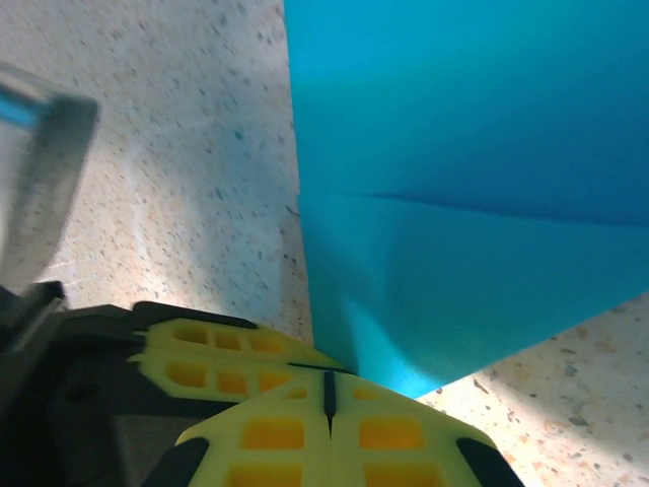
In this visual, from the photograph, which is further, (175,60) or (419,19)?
(175,60)

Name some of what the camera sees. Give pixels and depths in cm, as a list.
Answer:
- paper [456,152]: 8.5 cm

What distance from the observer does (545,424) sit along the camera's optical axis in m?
0.089

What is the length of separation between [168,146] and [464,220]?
0.131 m

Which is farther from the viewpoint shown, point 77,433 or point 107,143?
point 107,143

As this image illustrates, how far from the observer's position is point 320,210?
0.383ft

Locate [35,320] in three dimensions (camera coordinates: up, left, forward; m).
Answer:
(-0.021, 0.083, 0.112)

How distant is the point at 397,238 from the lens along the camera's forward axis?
10.1 cm

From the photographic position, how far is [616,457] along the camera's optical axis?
0.080 metres

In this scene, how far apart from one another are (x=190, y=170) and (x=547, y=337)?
137 millimetres

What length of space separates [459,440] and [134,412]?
6.4 cm

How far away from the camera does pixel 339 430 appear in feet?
0.212

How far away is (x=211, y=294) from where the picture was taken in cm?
17.6

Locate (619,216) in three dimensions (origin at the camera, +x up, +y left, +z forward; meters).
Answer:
(0.005, -0.051, 0.068)

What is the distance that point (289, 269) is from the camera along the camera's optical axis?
13.4cm

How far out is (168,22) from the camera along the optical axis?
14.4 centimetres

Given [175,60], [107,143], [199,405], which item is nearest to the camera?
[199,405]
